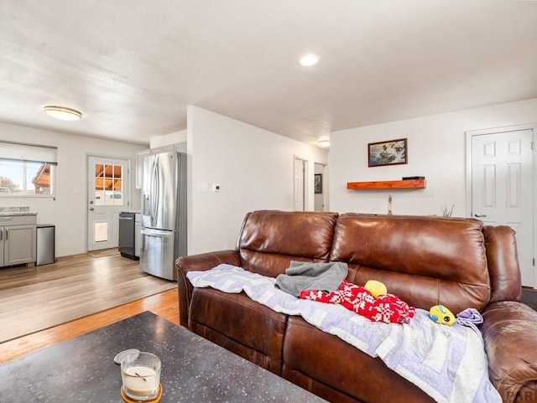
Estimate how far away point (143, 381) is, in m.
0.857
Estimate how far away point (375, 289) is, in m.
1.614
